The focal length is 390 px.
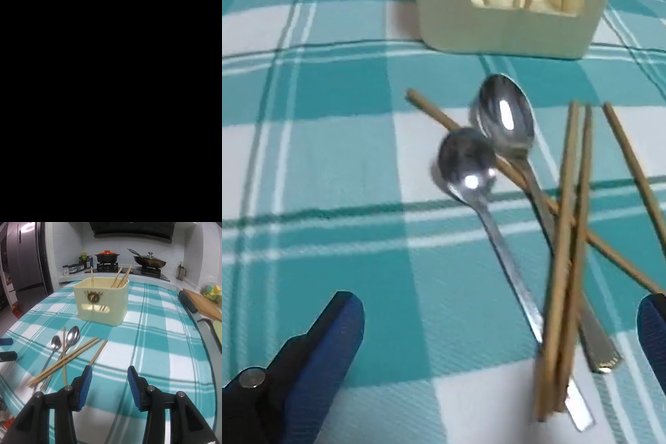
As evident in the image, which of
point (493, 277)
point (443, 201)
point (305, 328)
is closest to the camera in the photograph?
point (305, 328)

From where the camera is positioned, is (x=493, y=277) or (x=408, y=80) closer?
(x=493, y=277)

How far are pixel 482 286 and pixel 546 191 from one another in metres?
0.078

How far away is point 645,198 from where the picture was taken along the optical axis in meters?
0.235

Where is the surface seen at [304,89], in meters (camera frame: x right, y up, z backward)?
(-0.107, 0.095, -0.266)

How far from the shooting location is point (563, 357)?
0.551ft

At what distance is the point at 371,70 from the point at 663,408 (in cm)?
30.0

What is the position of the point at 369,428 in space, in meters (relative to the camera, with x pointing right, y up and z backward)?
(-0.035, -0.091, -0.154)

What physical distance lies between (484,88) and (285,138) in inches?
5.42

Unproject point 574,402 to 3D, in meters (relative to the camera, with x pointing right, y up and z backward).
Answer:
(0.059, -0.087, -0.164)

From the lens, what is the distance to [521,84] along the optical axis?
11.40 inches

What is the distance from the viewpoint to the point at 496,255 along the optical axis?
207 mm

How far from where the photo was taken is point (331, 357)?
0.099m

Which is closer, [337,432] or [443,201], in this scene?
[337,432]

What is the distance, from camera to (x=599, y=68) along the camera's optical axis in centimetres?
31.7

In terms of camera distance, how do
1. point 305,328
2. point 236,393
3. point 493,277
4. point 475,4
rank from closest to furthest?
1. point 236,393
2. point 305,328
3. point 493,277
4. point 475,4

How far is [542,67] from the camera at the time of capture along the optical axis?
1.007ft

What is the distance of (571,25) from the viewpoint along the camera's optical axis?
287 millimetres

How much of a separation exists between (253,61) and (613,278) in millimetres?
317

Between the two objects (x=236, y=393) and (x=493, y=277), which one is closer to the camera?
(x=236, y=393)

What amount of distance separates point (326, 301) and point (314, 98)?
15.1 cm

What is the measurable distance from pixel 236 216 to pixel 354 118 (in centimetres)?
10.3

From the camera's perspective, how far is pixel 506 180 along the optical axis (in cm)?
23.5
